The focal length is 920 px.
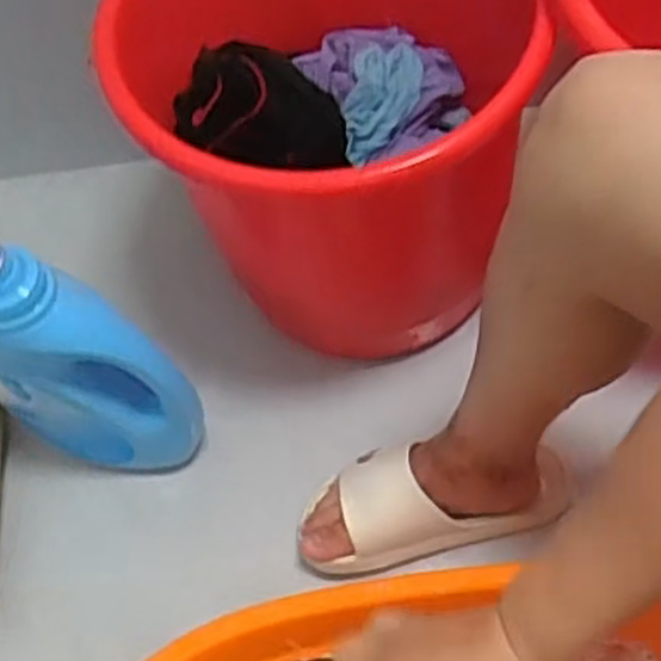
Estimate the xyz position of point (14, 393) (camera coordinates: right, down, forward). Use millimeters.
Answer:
(-258, 55, 796)

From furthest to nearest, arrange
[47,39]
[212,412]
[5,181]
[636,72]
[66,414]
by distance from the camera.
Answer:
[5,181], [47,39], [212,412], [66,414], [636,72]

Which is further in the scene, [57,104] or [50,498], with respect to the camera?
[57,104]

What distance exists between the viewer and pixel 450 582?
0.641m

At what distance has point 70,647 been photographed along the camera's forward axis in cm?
82.8

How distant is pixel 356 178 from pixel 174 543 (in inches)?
16.53

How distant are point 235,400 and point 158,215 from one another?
38.3cm

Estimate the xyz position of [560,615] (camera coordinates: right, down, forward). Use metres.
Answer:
(0.111, 0.137, 0.423)

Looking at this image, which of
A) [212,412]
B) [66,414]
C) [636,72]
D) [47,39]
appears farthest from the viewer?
[47,39]

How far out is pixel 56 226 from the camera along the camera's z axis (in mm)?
1173

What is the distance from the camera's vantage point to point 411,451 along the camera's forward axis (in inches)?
31.04

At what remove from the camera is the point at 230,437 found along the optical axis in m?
0.897

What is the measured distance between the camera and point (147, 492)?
2.897 ft

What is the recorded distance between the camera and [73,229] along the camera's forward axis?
118.2 centimetres

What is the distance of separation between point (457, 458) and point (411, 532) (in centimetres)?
8.8

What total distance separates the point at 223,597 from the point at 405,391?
0.869 ft

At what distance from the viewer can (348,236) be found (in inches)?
30.73

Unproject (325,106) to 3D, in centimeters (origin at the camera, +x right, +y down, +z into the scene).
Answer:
(-0.2, -19.5, 85.0)

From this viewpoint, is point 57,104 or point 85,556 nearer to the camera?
point 85,556

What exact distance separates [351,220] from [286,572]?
0.354 meters

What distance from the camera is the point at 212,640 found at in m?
0.641

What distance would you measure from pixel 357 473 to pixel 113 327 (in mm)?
236

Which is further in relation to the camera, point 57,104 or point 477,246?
point 57,104
